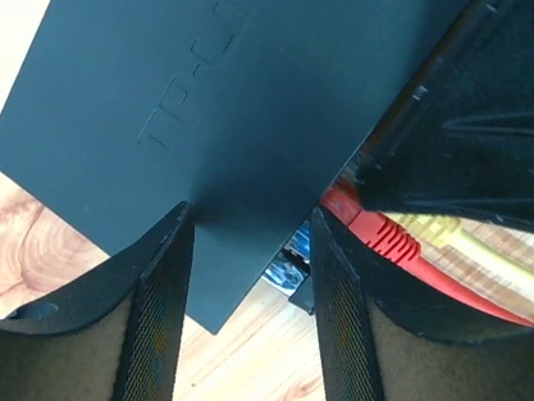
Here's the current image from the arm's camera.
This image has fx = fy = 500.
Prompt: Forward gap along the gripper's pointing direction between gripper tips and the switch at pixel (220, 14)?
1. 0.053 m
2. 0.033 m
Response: 2. 0.033 m

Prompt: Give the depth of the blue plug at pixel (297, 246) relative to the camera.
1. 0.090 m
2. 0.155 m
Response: 2. 0.155 m

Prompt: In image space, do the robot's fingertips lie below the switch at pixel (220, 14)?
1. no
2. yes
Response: 2. yes

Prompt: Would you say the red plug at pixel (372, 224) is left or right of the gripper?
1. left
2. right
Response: 2. right

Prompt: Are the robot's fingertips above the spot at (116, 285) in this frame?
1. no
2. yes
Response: 2. yes

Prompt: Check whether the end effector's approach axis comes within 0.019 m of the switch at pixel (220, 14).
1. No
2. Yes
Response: 1. No

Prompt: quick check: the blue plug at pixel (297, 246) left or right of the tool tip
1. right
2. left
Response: 1. right

